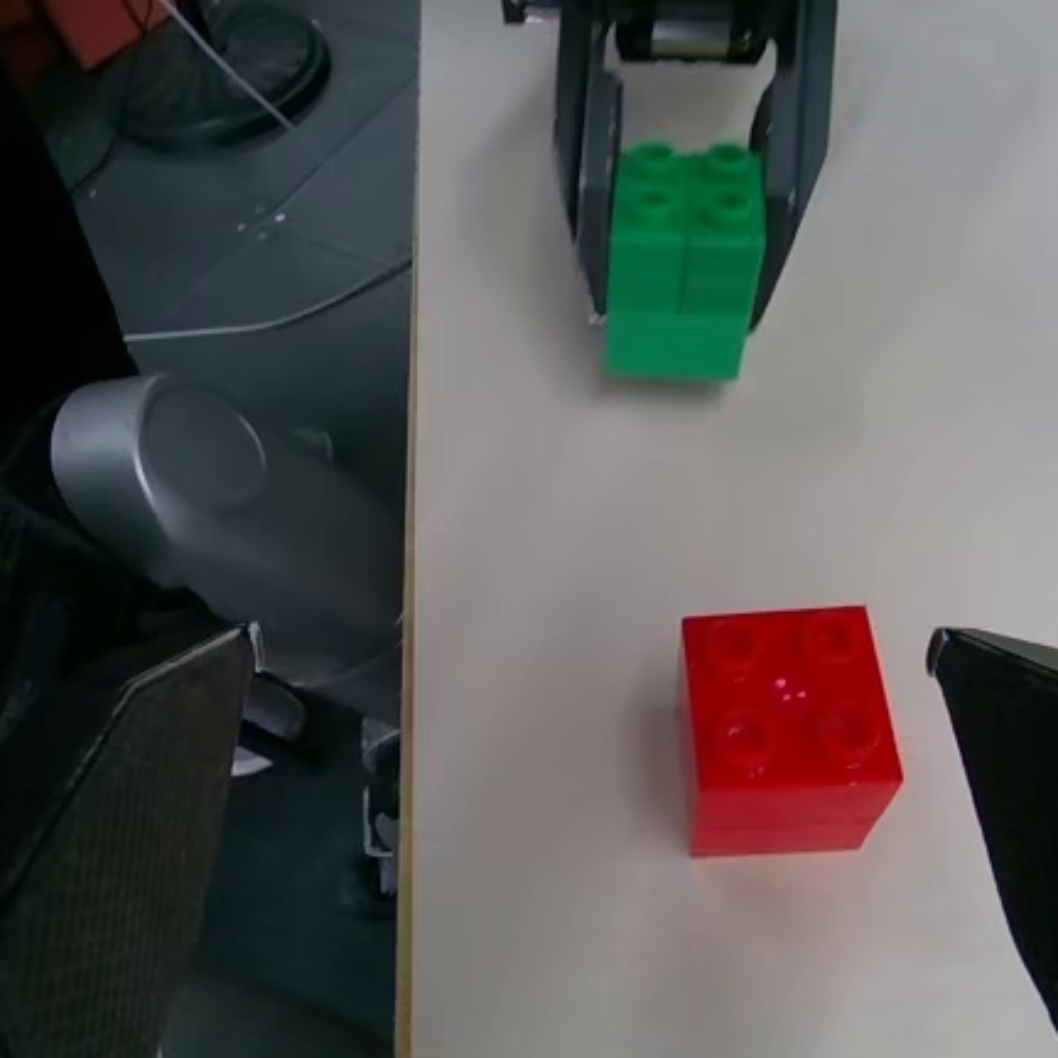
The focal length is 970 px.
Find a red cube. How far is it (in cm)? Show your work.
Location: (786, 730)
Endpoints: (683, 738), (889, 725)
Size in the image = √((889 - 683)² + (738 - 725)²) = 206 px
Real size ≈ 3.1 cm
Distance = focal length · real size / size in the image = 970 · 3.1 / 206 = 14.6 cm
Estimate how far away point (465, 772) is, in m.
0.188
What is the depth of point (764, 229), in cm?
20.7
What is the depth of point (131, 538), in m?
0.368
